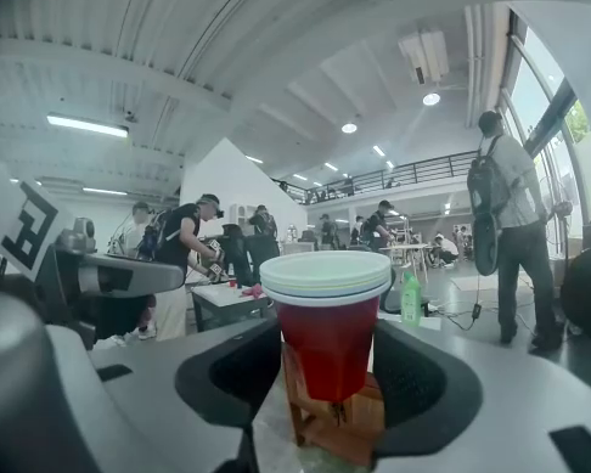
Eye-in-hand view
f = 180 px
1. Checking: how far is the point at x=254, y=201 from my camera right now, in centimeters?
That's 470.6 centimeters.
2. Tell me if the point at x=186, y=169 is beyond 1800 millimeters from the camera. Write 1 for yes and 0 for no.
1
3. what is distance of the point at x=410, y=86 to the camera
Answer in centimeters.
Approximately 372.5 centimeters.
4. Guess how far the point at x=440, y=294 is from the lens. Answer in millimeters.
Around 2235 millimeters.
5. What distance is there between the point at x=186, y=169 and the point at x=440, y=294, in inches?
My estimate is 188.8 inches.
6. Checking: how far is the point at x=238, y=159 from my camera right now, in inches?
Around 175.9 inches.
